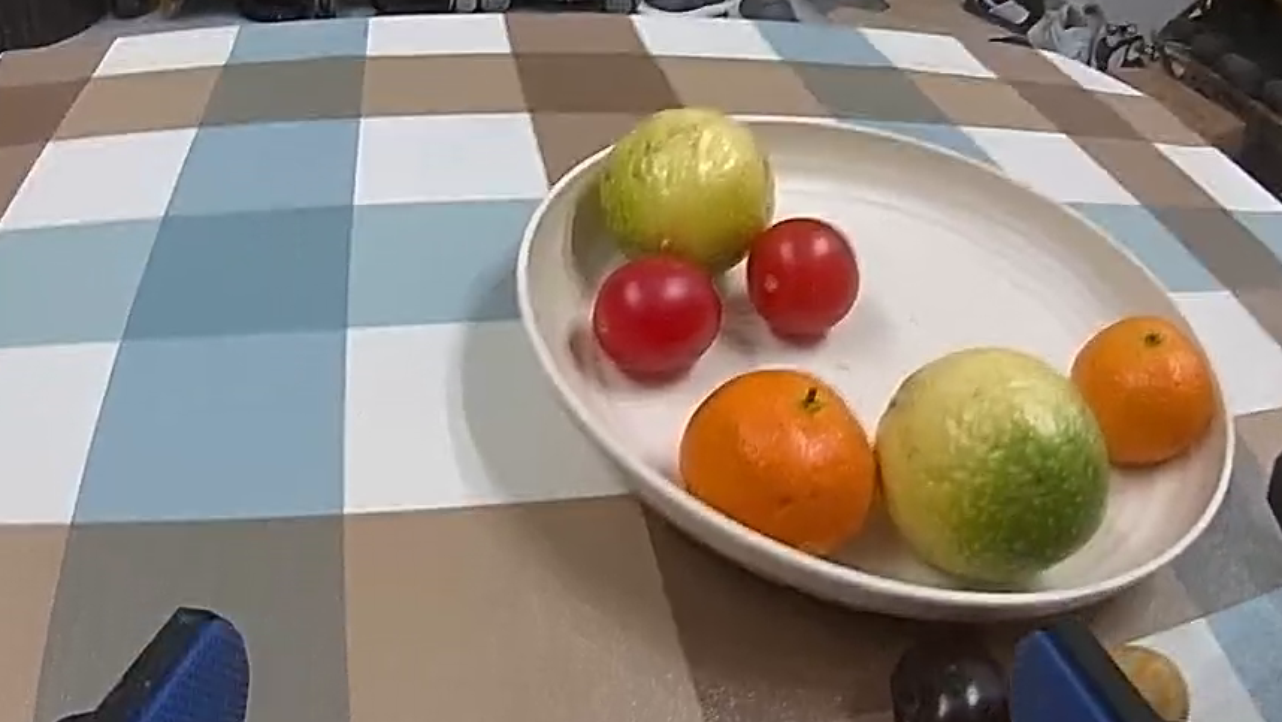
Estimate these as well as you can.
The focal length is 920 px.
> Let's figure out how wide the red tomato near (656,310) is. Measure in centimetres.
3.5 centimetres.
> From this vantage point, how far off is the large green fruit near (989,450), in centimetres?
18.7 centimetres.
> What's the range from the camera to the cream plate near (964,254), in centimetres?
31.4 centimetres.
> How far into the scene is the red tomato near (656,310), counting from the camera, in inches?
9.6 inches.
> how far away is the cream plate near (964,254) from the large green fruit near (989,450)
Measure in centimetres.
14.5 centimetres.
